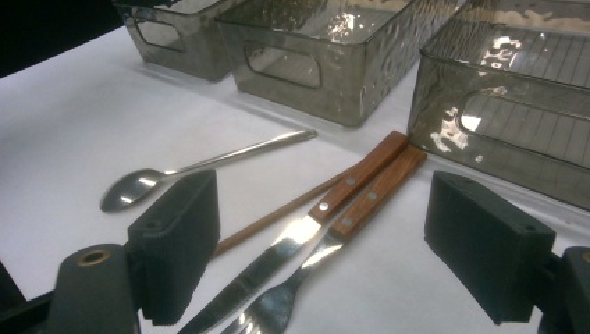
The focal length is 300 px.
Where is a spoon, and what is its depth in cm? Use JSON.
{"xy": [135, 184], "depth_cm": 24.5}
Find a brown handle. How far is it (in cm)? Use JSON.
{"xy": [373, 198], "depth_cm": 19.7}
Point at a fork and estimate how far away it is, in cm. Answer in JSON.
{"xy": [263, 319], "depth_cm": 16.1}
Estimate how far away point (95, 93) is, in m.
0.36
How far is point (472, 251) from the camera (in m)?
0.08
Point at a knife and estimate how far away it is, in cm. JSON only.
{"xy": [255, 274], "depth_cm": 18.1}
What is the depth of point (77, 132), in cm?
31.1
